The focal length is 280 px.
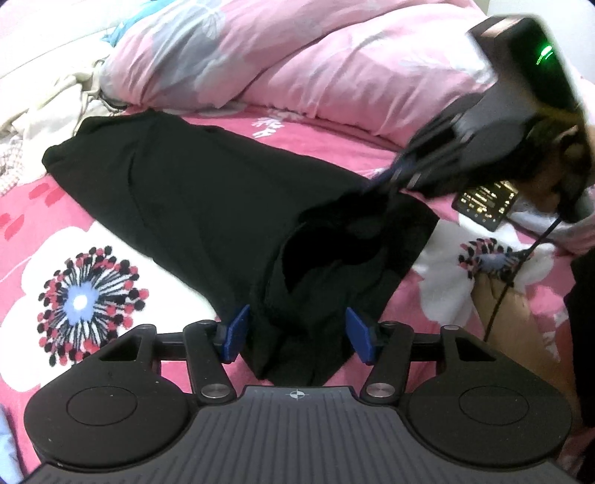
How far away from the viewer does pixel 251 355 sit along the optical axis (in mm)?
169

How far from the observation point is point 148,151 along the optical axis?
32.1cm

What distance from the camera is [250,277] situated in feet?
0.698

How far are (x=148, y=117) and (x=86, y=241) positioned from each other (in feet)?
0.867

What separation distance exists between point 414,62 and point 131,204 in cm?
36.5

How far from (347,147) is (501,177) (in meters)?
0.265

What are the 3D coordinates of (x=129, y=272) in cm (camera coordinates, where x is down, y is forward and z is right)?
(2.5, 21.3, -14.9)

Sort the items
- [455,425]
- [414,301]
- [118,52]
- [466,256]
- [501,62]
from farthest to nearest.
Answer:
[118,52] → [466,256] → [414,301] → [501,62] → [455,425]

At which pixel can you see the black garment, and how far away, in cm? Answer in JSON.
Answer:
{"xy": [208, 194], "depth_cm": 27.1}

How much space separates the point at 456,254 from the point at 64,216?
0.463 meters

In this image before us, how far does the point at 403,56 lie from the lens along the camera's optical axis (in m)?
0.267

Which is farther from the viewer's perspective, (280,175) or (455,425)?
(280,175)

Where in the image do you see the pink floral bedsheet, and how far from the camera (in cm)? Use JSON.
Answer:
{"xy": [74, 231], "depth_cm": 24.2}

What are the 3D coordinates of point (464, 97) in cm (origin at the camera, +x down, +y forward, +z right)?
(-13.2, 19.3, 15.0)

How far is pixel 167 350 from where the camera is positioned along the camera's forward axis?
0.086m

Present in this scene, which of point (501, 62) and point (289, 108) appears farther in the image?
point (289, 108)

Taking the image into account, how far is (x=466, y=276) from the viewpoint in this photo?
0.237m

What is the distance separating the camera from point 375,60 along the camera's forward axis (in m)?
0.284

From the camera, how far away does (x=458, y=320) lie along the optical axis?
0.702 ft
